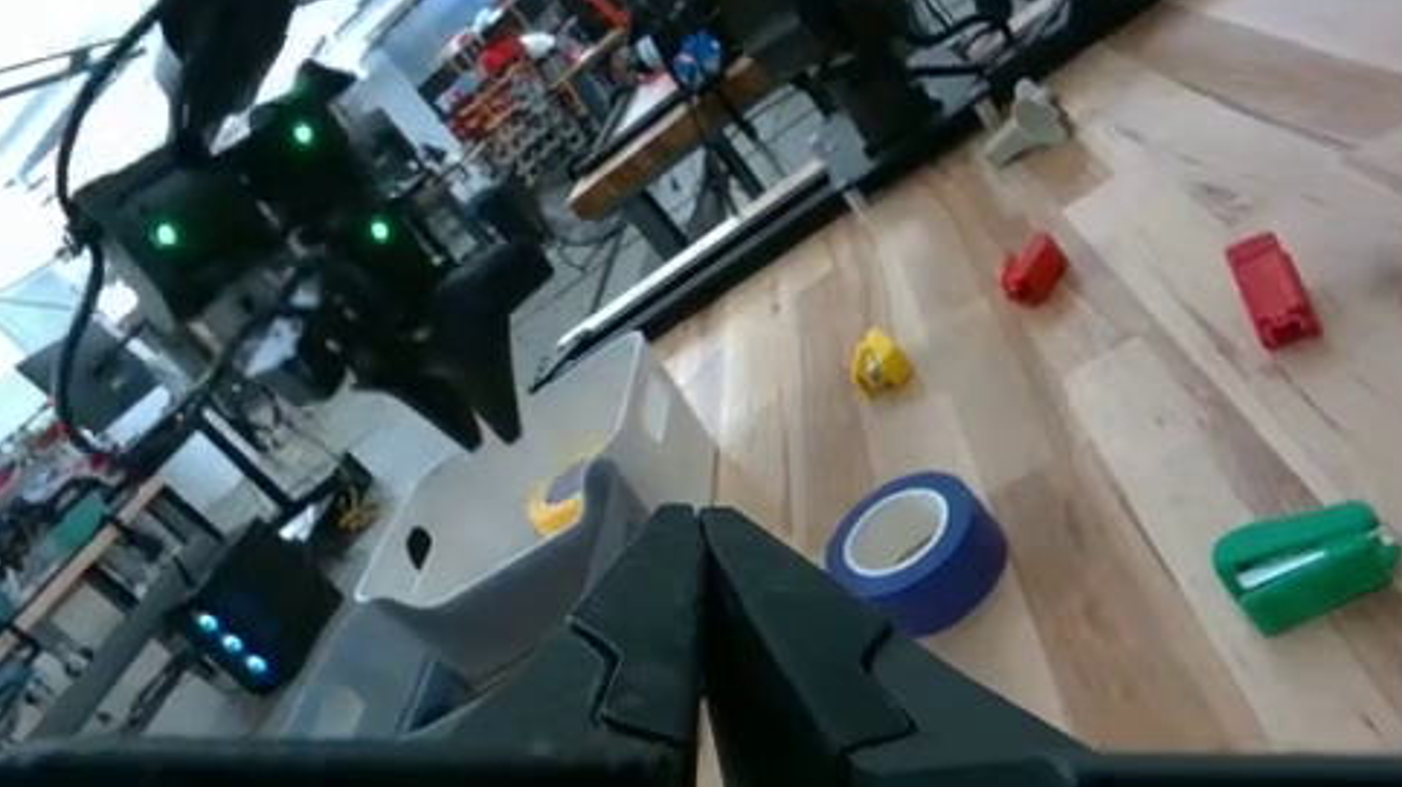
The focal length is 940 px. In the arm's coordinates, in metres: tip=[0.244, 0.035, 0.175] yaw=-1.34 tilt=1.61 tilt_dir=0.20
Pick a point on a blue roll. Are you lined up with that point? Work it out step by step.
Blue roll: pixel (915, 556)
Where the gripper would land, going straight down: below the picture
Offset right in the picture ≈ 0.015 m
Offset up in the picture ≈ 0.205 m
Picture right, in the arm's axes = (cos(yaw), sin(yaw)) = (cos(-1.34), sin(-1.34)) = (0.229, -0.973)
Picture up, in the arm's axes = (-sin(yaw), cos(yaw)) = (0.973, 0.229)
Move = offset right × picture right + offset up × picture up = 0.015 × (0.229, -0.973) + 0.205 × (0.973, 0.229) = (0.203, 0.032) m
New position = tip + move = (0.244, 0.035) + (0.203, 0.032) = (0.447, 0.067) m
Length of the move = √(0.203² + 0.032²) = 0.206 m
Lined up (within 0.02 m)? 0.206 ≥ 0.02, so no
